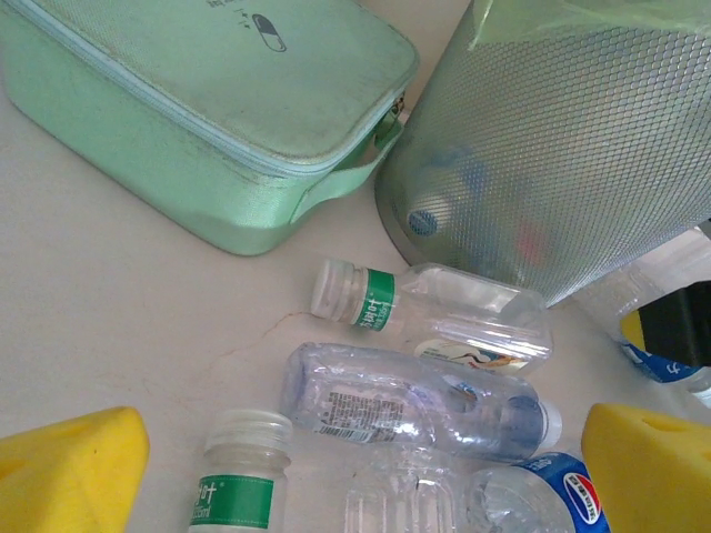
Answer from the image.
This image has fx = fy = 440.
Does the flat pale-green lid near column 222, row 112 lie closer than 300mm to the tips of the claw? Yes.
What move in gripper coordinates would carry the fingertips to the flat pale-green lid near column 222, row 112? Left 77mm / up 44mm / forward 184mm.
